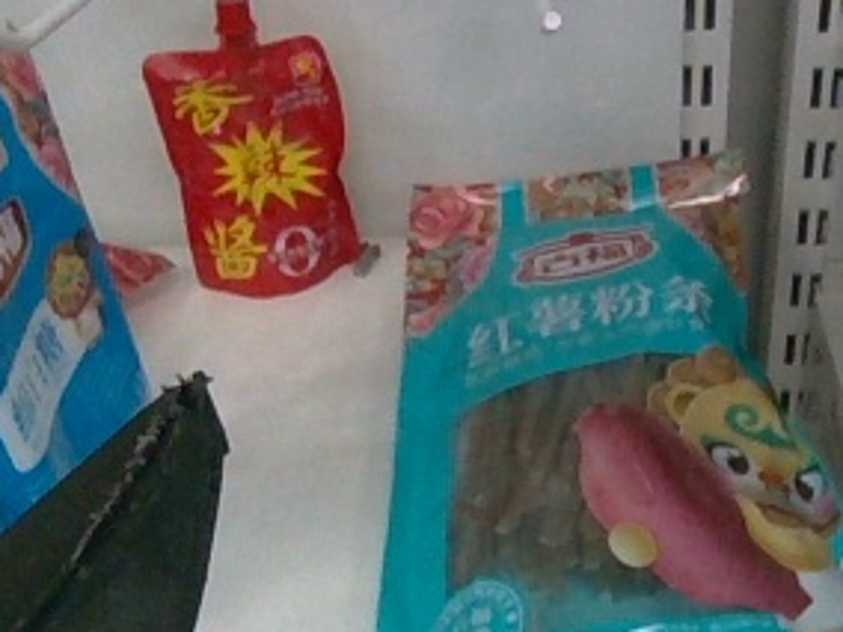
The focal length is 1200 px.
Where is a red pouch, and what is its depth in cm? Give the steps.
Pixel: (256, 167)
Opposite edges: (173, 168), (345, 121)
Size in the image = sqrt((345 - 173)**2 + (168 - 121)**2) = 178 px
True size ~ 9.5 cm
Depth = focal length * true size / size in the image = 1200 * 9.5 / 178 = 64.0 cm
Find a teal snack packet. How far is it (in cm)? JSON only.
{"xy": [612, 491], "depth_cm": 48.4}
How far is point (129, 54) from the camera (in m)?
0.668
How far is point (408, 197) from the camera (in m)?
0.724
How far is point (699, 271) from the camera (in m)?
0.617
